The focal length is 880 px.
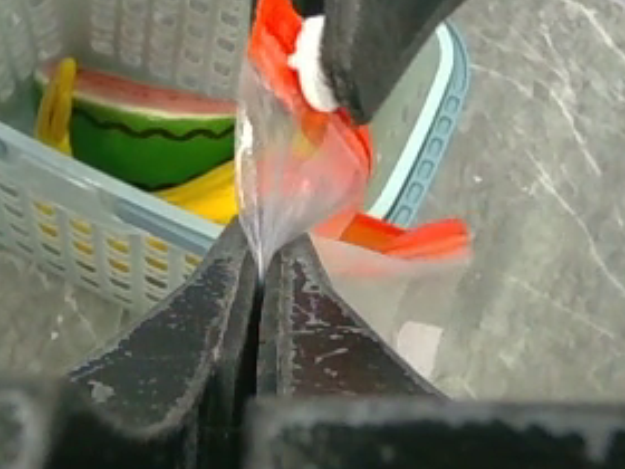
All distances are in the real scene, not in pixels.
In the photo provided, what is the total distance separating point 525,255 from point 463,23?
21.8 centimetres

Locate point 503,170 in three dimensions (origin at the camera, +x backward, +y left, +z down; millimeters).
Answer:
(-643, -140, -48)

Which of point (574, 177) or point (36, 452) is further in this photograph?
point (574, 177)

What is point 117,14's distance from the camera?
573 millimetres

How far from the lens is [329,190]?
0.486ft

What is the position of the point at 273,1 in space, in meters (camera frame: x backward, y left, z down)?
(-0.137, 0.006, -0.037)

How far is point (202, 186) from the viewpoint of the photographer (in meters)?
0.54

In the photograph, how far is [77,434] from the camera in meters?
0.04

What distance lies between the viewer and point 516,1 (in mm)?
741

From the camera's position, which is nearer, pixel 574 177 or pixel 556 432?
pixel 556 432

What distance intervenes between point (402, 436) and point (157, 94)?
53.2 centimetres

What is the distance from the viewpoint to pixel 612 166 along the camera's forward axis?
26.13 inches

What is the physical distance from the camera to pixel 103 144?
0.53 meters

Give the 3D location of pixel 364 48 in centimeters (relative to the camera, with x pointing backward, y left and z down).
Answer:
(-13.8, -0.8, -3.0)

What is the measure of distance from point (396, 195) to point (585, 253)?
27.1 centimetres

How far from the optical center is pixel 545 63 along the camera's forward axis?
2.317 feet

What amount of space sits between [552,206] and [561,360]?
0.387 ft

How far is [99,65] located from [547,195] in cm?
33.7

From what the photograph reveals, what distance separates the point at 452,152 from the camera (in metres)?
0.64
